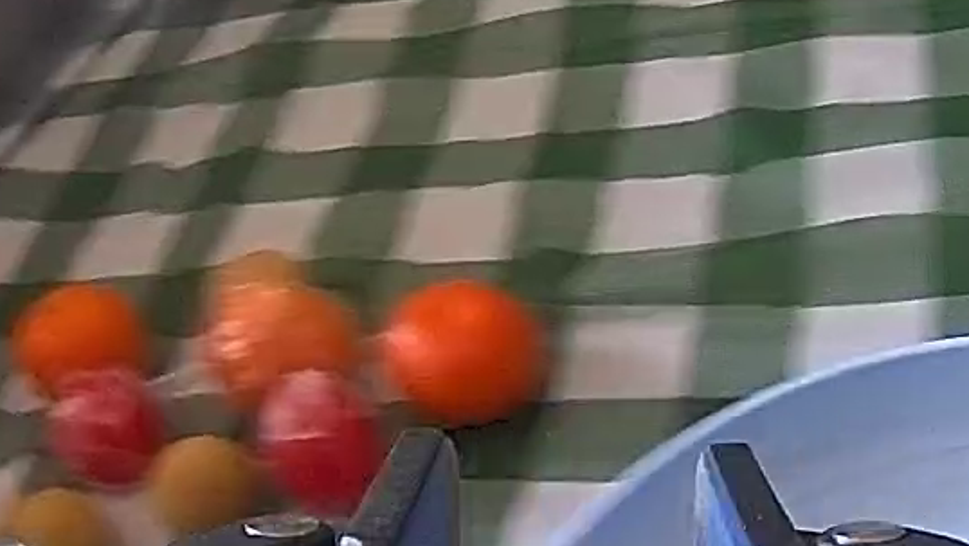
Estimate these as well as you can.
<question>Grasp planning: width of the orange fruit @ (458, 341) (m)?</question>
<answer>0.041</answer>
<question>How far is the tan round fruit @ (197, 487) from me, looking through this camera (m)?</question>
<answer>0.314</answer>
